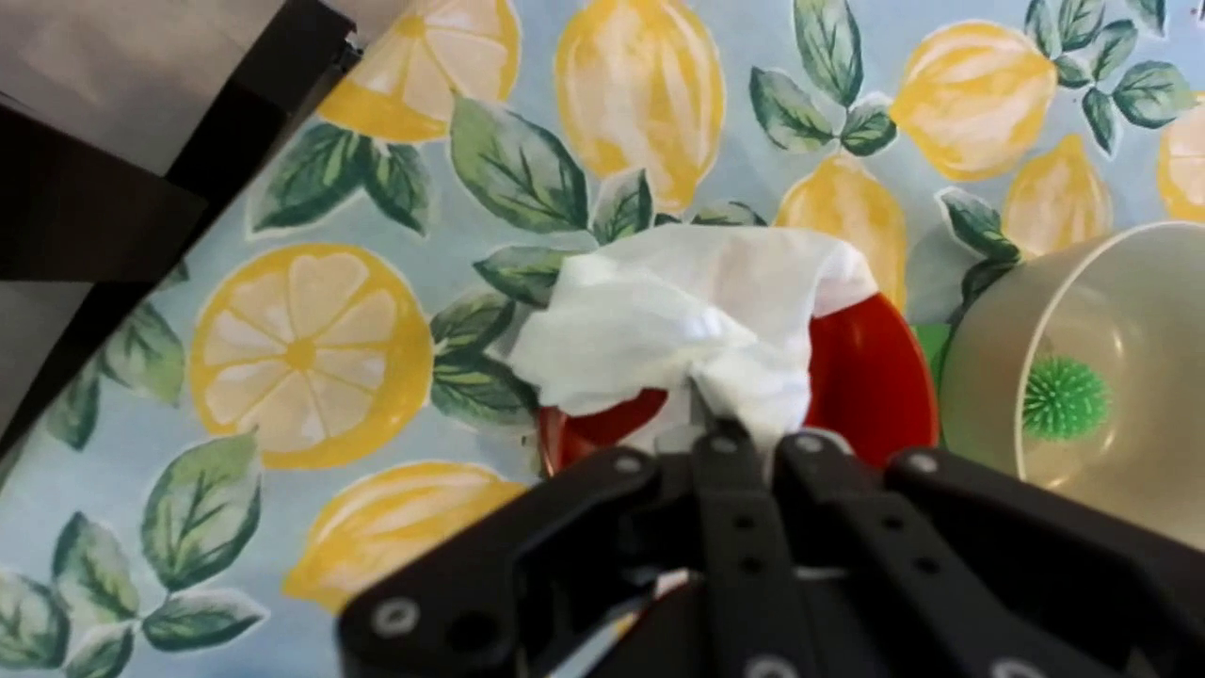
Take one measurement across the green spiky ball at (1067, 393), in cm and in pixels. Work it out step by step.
Real size ≈ 3.5 cm
Opposite edges: (1061, 440), (1073, 360)
Size in pixels = √((1073 − 1061)² + (440 − 360)²) = 81 px
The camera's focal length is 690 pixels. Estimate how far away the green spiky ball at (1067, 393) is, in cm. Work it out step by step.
Depth = focal length × real size / size in pixels = 690 × 3.5 / 81 = 29.8 cm
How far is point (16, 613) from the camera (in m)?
0.215
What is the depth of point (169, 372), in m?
0.223
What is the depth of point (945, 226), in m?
0.308
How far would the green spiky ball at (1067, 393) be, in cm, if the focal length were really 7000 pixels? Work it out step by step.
Depth = focal length × real size / size in pixels = 7000 × 3.5 / 81 = 302.5 cm
